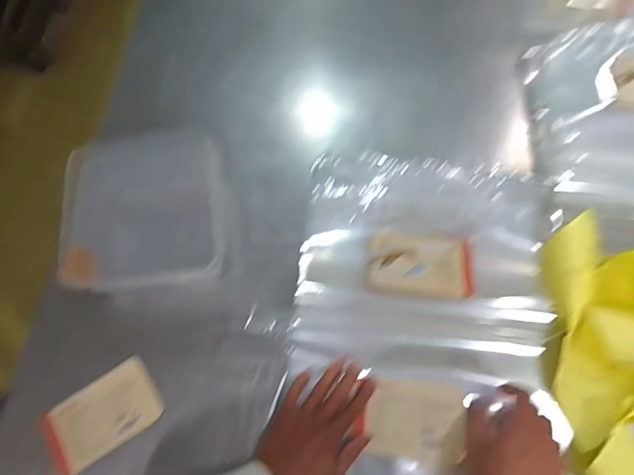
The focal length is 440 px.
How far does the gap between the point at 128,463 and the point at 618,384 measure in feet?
1.896

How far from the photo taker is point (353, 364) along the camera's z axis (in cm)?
55.8

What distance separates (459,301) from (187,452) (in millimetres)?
378

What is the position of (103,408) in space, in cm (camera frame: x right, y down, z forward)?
(-27.0, 21.7, 55.7)

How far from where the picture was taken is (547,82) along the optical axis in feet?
2.250

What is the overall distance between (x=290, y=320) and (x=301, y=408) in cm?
11.1

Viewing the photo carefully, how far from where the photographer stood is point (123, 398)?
561 mm

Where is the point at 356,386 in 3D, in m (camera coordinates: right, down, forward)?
(0.049, 0.184, 0.543)

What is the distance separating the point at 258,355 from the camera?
1.891ft

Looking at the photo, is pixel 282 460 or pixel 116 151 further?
pixel 116 151

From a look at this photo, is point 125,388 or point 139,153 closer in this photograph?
point 125,388

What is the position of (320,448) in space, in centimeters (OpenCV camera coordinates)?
(0.4, 24.0, 50.1)

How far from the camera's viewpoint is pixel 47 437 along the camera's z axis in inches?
21.48

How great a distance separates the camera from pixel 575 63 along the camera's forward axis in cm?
68.3

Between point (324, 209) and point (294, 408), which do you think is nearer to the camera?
point (294, 408)

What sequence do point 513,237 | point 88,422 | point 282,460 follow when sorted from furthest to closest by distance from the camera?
point 513,237 > point 88,422 > point 282,460

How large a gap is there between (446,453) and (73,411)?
0.458 meters

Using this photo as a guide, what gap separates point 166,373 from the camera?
1.891 ft

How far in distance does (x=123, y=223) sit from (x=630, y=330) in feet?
2.203

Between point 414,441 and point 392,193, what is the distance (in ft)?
1.056

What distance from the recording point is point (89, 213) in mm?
596

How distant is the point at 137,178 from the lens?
0.640 metres

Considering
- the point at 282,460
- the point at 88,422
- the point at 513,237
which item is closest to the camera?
the point at 282,460
